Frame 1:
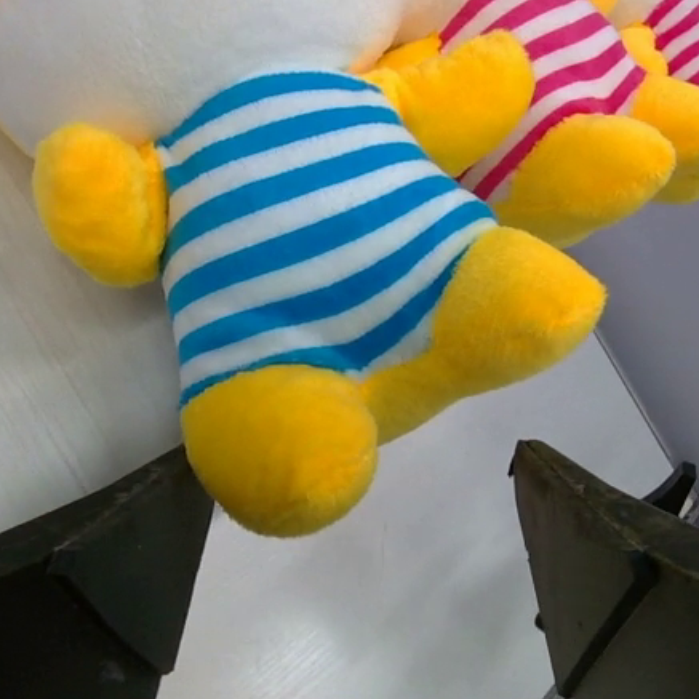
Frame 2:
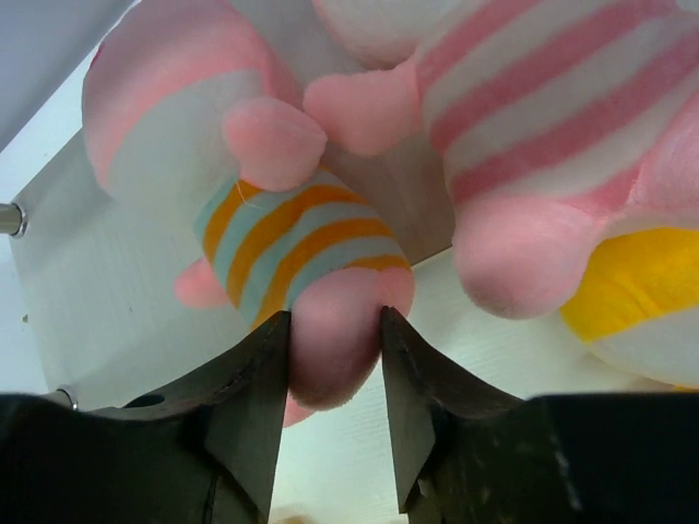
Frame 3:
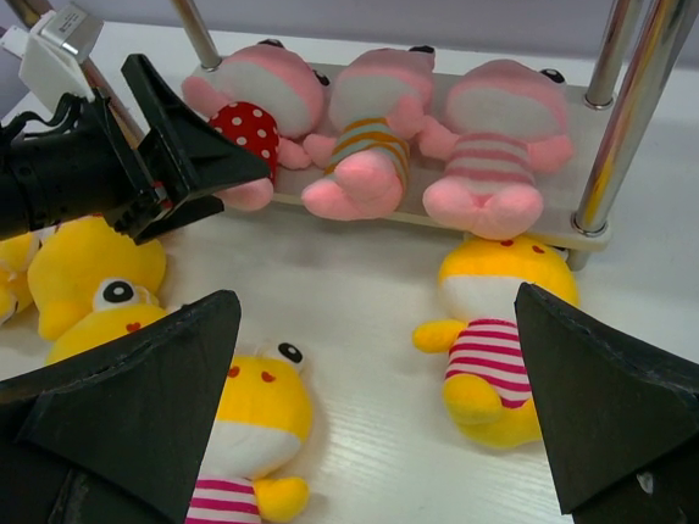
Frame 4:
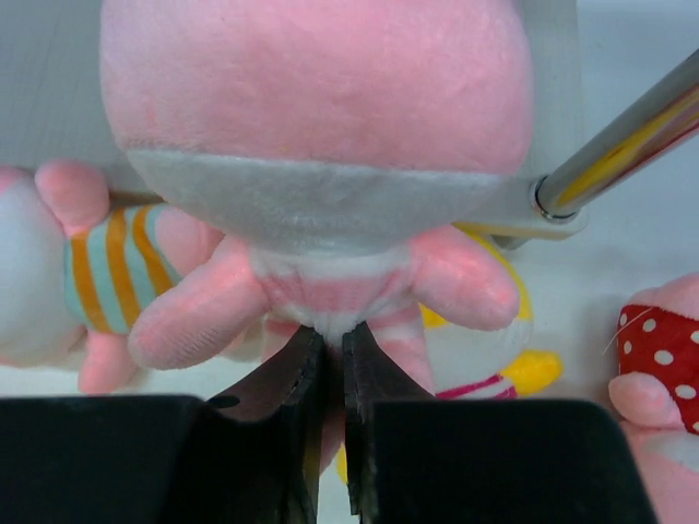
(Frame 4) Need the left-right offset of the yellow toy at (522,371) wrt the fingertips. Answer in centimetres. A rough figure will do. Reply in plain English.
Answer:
Maybe 10 centimetres right.
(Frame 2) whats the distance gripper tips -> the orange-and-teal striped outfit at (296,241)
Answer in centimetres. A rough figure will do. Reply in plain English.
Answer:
Around 3 centimetres, I'd say.
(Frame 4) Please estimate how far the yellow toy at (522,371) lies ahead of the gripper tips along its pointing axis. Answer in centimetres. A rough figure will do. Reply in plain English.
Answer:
I'd say 3 centimetres.
